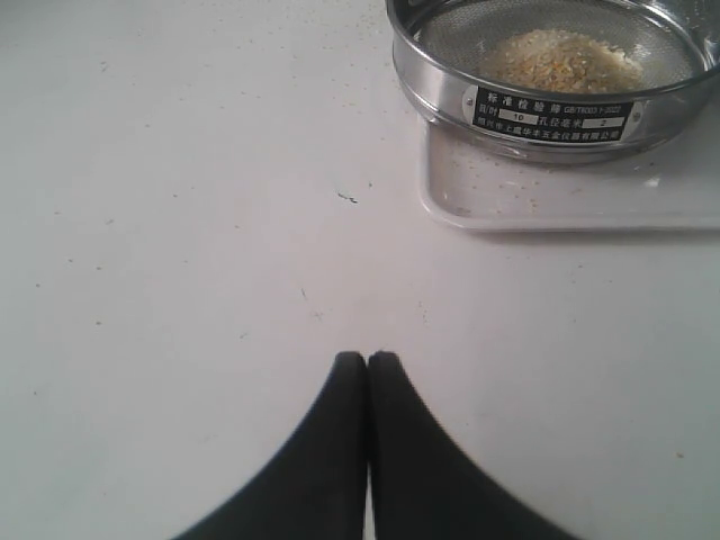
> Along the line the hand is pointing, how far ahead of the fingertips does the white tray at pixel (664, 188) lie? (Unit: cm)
18.8 cm
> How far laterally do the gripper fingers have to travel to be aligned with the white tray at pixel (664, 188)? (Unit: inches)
right 6.3 in
